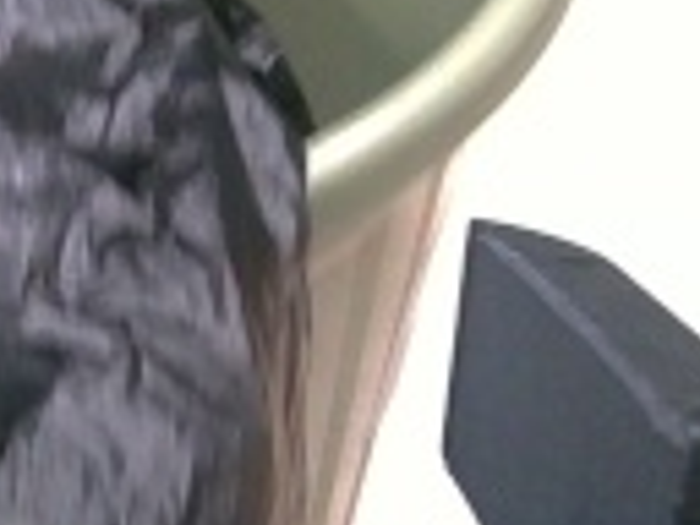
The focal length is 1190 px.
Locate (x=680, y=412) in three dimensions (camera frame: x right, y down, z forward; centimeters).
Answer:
(1.9, 0.9, 7.6)

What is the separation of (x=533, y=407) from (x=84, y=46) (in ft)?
0.304

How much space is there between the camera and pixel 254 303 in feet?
0.457

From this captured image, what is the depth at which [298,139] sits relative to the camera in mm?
158

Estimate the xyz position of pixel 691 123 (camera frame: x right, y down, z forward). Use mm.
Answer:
(118, -51, 461)

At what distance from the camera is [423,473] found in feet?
1.161

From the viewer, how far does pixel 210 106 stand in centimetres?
15.5

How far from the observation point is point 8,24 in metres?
0.160

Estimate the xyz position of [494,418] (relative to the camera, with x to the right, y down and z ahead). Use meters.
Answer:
(0.011, 0.012, 0.098)

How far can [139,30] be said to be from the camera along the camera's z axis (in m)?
0.161

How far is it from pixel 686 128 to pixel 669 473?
400 millimetres

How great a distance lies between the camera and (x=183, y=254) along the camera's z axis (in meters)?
0.144

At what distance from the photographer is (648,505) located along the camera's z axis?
0.257 feet

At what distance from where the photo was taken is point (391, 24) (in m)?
0.283
